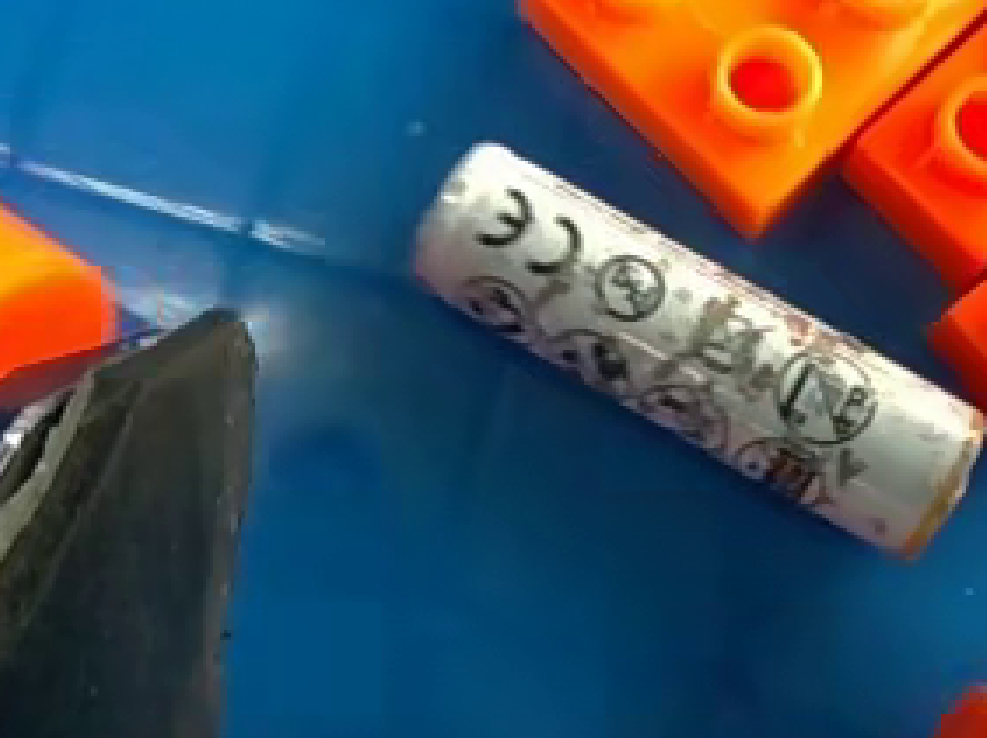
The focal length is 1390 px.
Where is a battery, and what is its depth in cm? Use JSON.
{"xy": [701, 351], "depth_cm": 11.5}
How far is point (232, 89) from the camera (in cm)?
13.1
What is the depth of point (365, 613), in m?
0.118
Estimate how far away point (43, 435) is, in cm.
7.3
